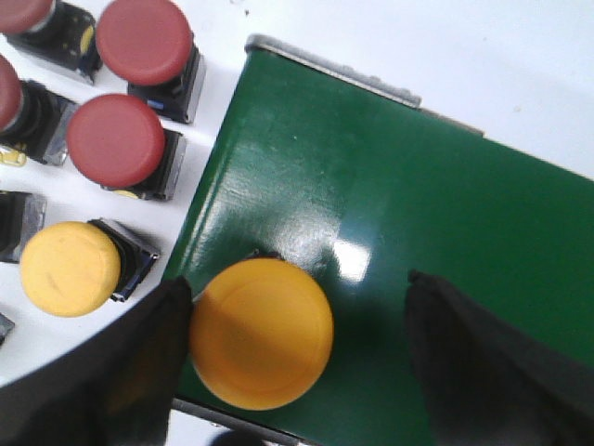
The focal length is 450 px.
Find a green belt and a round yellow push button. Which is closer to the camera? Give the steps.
Green belt: pixel (445, 242), depth ~ 20.3 cm
Round yellow push button: pixel (260, 345), depth ~ 12.3 cm
Depths: 12.3 < 20.3
Answer: round yellow push button
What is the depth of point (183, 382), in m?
0.189
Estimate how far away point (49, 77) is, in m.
0.257
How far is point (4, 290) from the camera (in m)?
0.252
